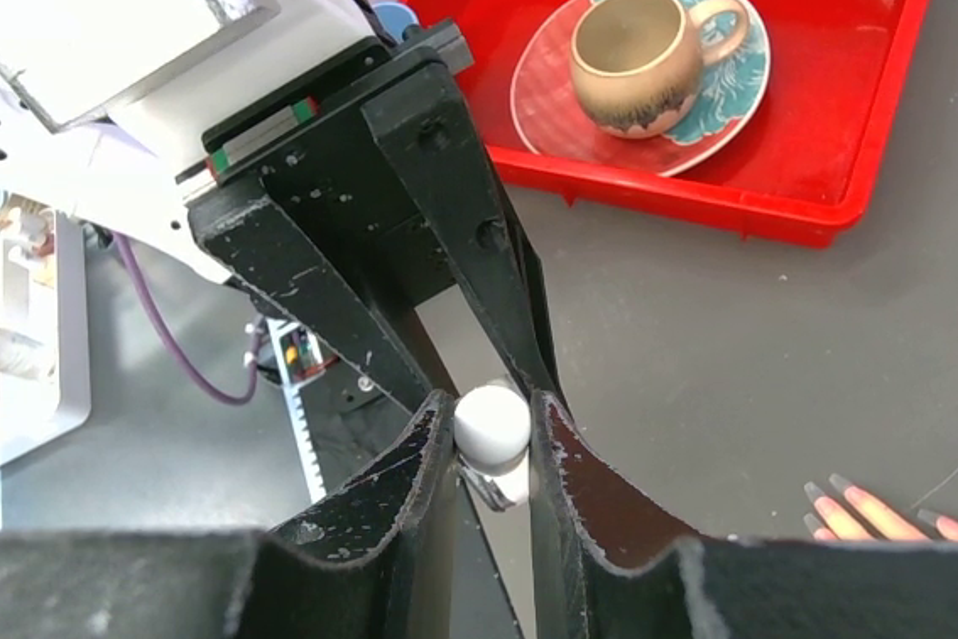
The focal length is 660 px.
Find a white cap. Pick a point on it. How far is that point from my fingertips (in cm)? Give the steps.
Where the fingertips would meet: pixel (496, 405), depth ≈ 14.9 cm
White cap: pixel (492, 420), depth ≈ 12.5 cm
Ahead = object depth - fingertip depth = 12.5 - 14.9 = -2.4 cm
Right of the fingertips ≈ 0.0 cm
Down from the fingertips ≈ 0.0 cm
Distance = √(ahead² + right² + down²) = √((-2.4)² + 0.0² + 0.0²) = 2.4 cm
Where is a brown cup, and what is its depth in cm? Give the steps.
Location: (632, 76)
Edges: (593, 5), (698, 87)
Apparent span = √((698 - 593)² + (87 - 5)²) = 133 px
Actual span ≈ 10.2 cm
Distance from the camera = focal length × actual span / apparent span = 660 × 10.2 / 133 = 50.6 cm
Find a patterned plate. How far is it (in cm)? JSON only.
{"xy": [553, 124], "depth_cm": 57.6}
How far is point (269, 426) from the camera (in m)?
0.592
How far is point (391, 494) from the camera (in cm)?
8.9
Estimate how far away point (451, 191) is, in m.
0.163
